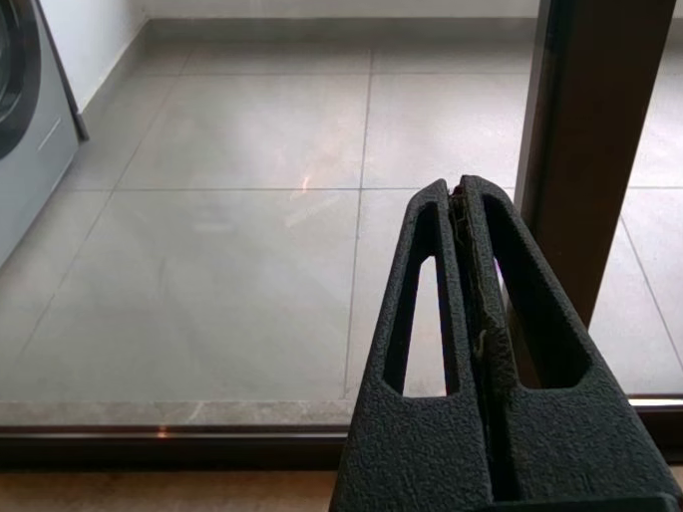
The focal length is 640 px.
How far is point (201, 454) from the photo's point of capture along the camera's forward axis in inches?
39.33

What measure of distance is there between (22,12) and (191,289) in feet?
2.037

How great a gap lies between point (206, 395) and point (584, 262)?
0.708 metres

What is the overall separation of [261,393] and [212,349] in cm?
13.7

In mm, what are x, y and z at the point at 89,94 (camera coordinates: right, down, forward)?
(-615, -399, 1616)

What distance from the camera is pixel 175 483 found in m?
1.000

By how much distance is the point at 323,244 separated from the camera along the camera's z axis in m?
1.331

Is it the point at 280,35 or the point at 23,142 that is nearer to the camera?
the point at 23,142

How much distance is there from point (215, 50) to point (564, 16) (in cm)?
150.7

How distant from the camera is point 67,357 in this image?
1.199 metres

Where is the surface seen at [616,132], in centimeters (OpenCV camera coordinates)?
(24.8, -11.0, 54.7)

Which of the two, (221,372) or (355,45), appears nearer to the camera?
(221,372)

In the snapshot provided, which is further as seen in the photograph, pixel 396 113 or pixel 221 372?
pixel 396 113

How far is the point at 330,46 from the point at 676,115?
38.09 inches

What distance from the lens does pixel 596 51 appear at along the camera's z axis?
50.3 centimetres

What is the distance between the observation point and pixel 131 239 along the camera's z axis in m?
1.382

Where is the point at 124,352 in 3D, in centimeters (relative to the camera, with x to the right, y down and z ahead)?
(-38.4, 17.2, 119.7)

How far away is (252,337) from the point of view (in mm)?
1192

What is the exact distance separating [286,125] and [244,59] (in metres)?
0.336

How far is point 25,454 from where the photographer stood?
1.050 m

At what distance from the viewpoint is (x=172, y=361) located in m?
1.175
